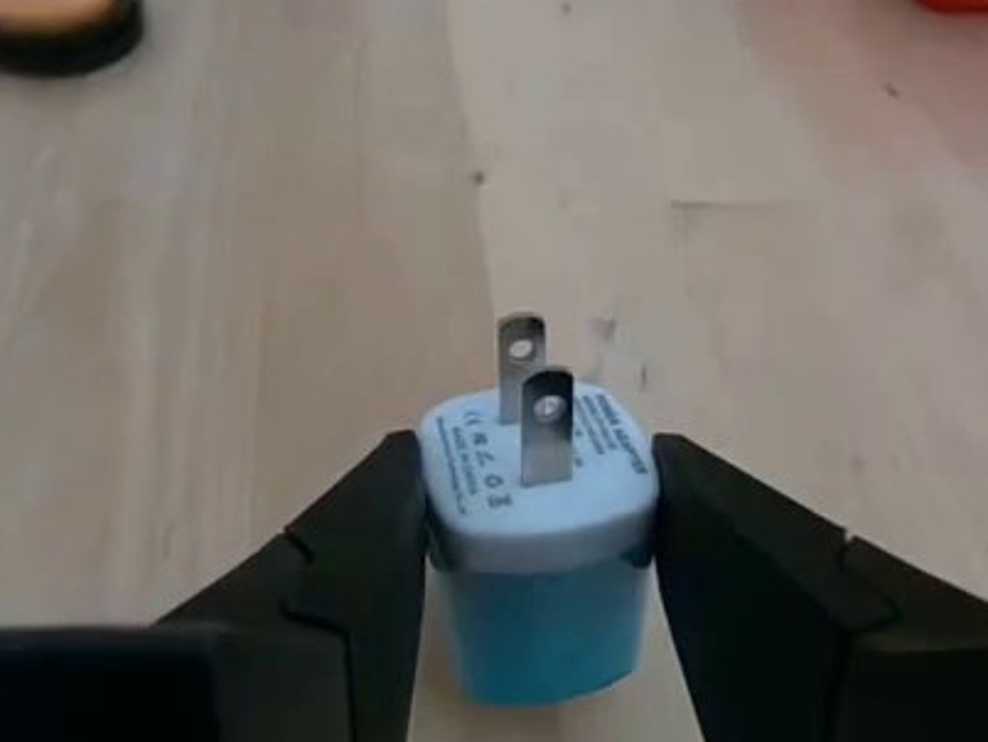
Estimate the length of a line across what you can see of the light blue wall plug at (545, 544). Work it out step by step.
Physical span ~ 4.9 cm
Opposite edges: (526, 314), (558, 701)
Span in pixels = sqrt((558 - 526)**2 + (701 - 314)**2) = 388 px
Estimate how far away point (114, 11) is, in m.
0.196
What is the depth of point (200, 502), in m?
0.132
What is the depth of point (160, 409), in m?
0.142
